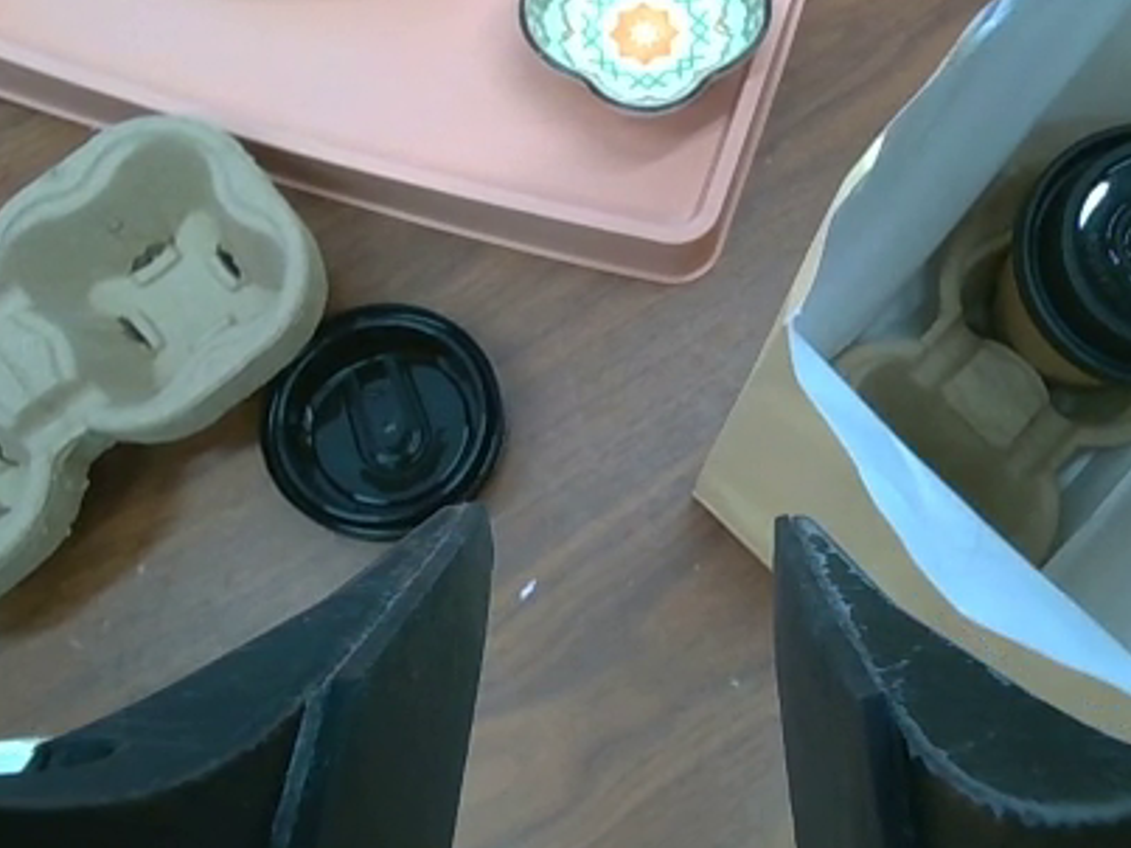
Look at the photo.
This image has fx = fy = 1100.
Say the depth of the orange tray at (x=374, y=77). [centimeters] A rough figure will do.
The distance between the lens and the orange tray at (x=374, y=77) is 46 centimeters.
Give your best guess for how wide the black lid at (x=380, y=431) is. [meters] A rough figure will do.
In reality, the black lid at (x=380, y=431) is 0.08 meters wide.
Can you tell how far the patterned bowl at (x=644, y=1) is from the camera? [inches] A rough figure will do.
The distance between the lens and the patterned bowl at (x=644, y=1) is 18 inches.
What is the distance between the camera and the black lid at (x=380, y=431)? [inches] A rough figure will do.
The distance from the camera to the black lid at (x=380, y=431) is 17 inches.
